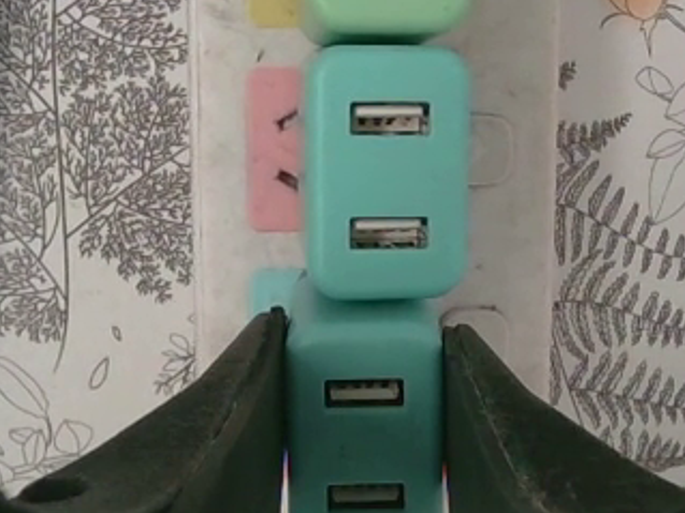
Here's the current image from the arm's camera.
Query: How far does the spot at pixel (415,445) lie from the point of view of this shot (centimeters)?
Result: 13.7cm, roughly.
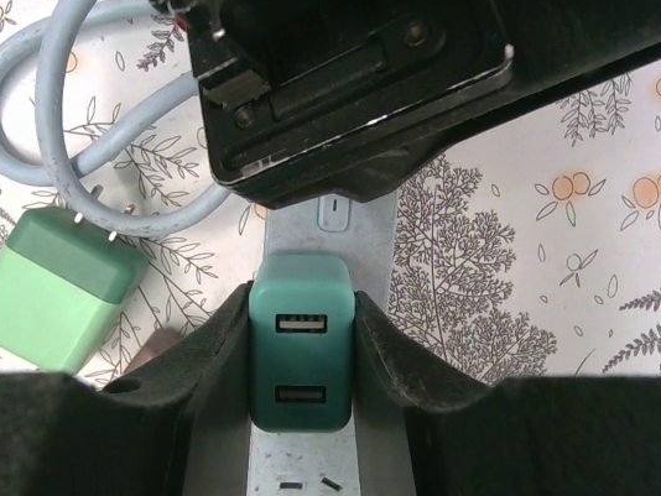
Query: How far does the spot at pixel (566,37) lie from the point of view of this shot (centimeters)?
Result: 6.9cm, roughly.
